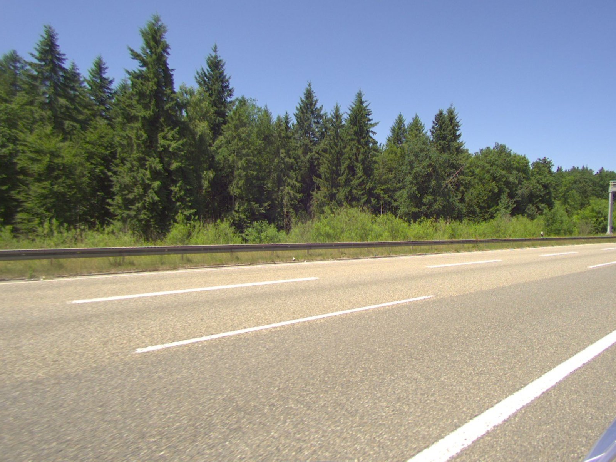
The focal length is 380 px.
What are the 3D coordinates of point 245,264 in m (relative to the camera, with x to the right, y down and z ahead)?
(-2.43, 1.27, 15.25)

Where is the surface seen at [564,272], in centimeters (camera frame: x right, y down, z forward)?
(933, 143, 1348)

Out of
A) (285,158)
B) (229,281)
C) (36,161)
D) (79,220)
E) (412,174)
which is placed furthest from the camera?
(412,174)

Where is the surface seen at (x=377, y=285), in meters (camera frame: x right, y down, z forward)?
(1.83, 1.37, 10.05)

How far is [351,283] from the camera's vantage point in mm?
10243

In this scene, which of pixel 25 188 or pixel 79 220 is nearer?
pixel 25 188

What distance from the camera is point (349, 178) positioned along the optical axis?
5921 cm

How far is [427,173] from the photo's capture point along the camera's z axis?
65.1 m

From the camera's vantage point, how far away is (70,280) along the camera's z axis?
10875 mm

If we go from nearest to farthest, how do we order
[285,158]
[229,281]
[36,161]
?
[229,281]
[36,161]
[285,158]

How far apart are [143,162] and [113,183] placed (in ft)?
17.0

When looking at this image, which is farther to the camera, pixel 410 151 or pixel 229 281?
pixel 410 151

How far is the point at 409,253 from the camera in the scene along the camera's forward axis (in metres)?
21.8

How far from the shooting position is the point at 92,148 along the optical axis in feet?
172

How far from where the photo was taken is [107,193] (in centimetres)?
5248

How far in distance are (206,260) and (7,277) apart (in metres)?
5.80

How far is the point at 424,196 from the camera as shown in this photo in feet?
226

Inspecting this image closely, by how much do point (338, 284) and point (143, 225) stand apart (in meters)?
48.9

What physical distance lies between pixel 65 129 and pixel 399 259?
174 feet

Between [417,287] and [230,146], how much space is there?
49188 millimetres

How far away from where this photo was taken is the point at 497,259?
63.5 ft

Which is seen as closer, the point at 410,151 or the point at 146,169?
the point at 146,169

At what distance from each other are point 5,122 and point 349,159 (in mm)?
44291
